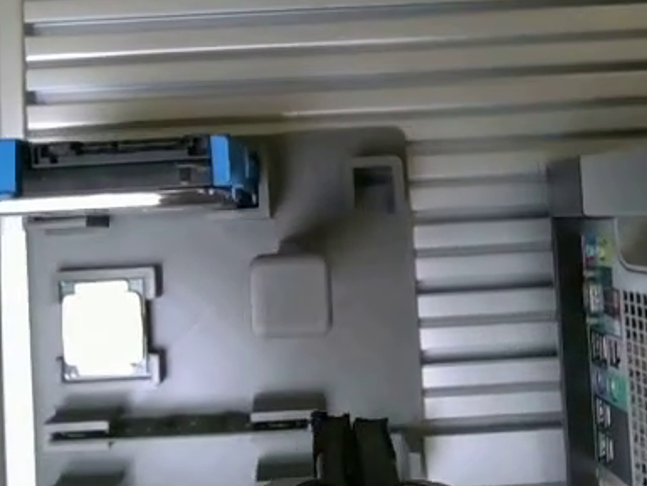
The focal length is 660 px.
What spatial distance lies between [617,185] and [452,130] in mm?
112

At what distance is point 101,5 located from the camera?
37.0 cm

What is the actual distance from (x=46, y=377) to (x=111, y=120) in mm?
150

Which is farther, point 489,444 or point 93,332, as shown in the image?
point 489,444

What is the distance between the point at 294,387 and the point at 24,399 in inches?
6.07

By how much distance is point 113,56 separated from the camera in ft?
1.227

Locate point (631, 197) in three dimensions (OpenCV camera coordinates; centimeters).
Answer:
(13.0, -1.9, 28.3)

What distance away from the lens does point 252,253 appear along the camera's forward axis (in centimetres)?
37.2

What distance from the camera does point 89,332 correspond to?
35.6 cm

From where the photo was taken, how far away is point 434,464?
38.7 cm

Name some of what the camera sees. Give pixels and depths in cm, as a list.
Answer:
- disk [94, 172]: 22.1 cm
- fixture [212, 335]: 37.3 cm

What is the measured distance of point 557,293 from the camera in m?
0.374

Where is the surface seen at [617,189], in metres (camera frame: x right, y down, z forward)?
(0.129, -0.024, 0.293)

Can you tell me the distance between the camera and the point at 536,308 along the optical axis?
0.388m

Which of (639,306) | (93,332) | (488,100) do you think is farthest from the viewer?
(488,100)

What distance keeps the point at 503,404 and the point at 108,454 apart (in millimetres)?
224

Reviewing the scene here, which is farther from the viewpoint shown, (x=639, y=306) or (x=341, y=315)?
(x=341, y=315)

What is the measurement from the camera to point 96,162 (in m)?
0.221
